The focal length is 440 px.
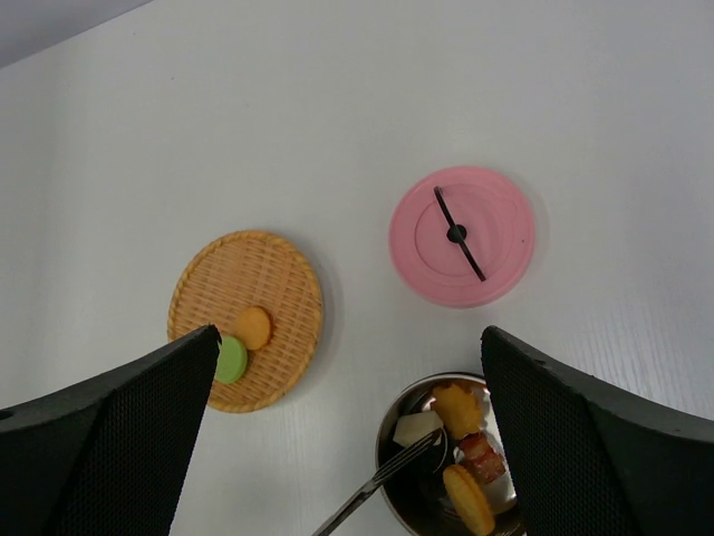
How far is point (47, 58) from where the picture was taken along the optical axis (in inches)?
26.71

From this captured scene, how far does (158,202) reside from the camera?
1.731 feet

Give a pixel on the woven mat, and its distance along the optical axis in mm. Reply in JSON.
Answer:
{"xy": [280, 280], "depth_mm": 430}

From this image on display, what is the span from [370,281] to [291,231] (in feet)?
0.34

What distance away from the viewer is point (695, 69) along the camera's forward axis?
1.129 feet

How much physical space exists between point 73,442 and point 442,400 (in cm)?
30.0

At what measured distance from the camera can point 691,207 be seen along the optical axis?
1.072 feet

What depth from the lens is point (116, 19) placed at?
2.085 ft

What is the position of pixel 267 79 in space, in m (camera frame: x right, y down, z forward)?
(-0.104, -0.223, 0.505)

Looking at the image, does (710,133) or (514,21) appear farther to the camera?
(514,21)

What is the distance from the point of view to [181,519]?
0.43 meters

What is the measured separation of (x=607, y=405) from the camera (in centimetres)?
8.2

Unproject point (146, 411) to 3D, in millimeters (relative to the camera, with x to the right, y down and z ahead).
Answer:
(-48, 32, 98)

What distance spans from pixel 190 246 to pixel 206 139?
0.433ft

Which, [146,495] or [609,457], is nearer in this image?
[609,457]

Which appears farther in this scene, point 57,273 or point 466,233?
point 57,273

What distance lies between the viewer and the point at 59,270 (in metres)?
0.57

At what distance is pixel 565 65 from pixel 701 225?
175mm
